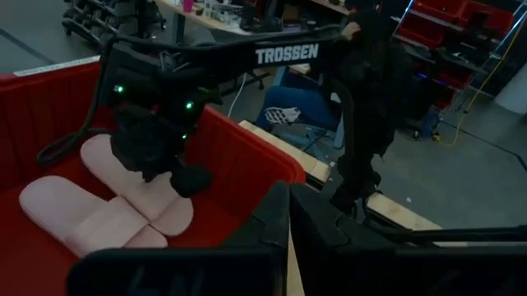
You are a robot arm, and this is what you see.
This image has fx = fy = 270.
Q1. To spot the flip-flop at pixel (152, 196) near the beginning of an edge-to-edge sweep of the photo, should the sweep begin at the left or right edge?
A1. Left

Q2. When laying out callouts, which side of the flip-flop, left or right, is farther from the gripper?
A2. Left

